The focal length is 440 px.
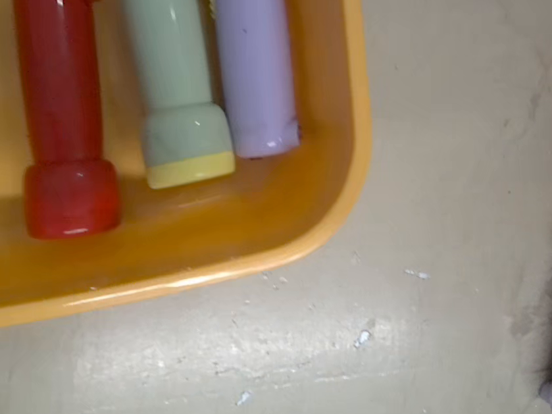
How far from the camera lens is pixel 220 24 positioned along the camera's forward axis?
215 mm

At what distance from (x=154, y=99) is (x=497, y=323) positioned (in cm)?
24.3

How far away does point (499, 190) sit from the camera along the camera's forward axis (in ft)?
0.924

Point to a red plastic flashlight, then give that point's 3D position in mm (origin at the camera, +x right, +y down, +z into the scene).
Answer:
(62, 97), at (-99, -47, 197)

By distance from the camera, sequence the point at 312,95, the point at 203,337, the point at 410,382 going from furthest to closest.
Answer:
the point at 410,382, the point at 203,337, the point at 312,95

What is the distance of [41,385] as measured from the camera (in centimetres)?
24.1

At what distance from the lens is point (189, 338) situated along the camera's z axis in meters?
0.254

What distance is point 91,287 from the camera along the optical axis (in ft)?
0.600

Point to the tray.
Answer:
(356, 97)

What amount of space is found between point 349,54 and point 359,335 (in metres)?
0.159

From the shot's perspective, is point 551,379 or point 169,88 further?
point 551,379

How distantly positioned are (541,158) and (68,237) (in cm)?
27.6

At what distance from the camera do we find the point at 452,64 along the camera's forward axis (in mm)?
269

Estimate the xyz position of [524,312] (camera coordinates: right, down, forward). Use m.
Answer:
(0.156, 0.062, 0.292)

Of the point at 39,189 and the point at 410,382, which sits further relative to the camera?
the point at 410,382

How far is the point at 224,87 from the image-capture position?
0.223 metres

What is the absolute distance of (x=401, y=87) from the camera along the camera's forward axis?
0.265 meters

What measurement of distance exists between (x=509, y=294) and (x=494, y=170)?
7.4 centimetres

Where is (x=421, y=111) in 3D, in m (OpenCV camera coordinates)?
(0.084, -0.053, 0.268)
